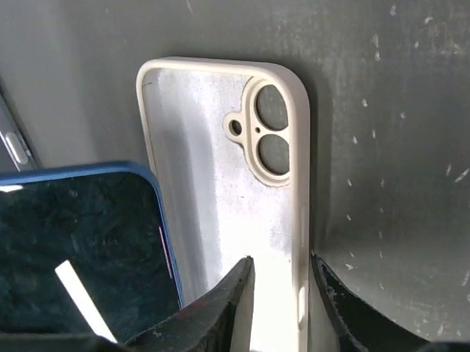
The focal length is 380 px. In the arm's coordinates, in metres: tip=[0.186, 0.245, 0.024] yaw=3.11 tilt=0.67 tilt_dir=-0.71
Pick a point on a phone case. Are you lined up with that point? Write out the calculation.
Phone case: at (231, 209)
Going straight down, the gripper lands at: (288, 259)
Error right in the picture ≈ -0.033 m
Error up in the picture ≈ 0.010 m
Picture right, in the arm's axes = (cos(yaw), sin(yaw)) = (cos(3.11), sin(3.11)) = (-1.000, 0.032)
Picture up, in the arm's axes = (-sin(yaw), cos(yaw)) = (-0.032, -1.000)
Move = error right × picture right + error up × picture up = -0.033 × (-1.000, 0.032) + 0.010 × (-0.032, -1.000) = (0.033, -0.011) m
New position = tip + move = (0.186, 0.245) + (0.033, -0.011) = (0.219, 0.234) m
Length of the move = √(0.033² + (-0.011)²) = 0.035 m
Lined up (within 0.02 m)? 0.035 ≥ 0.02, so no
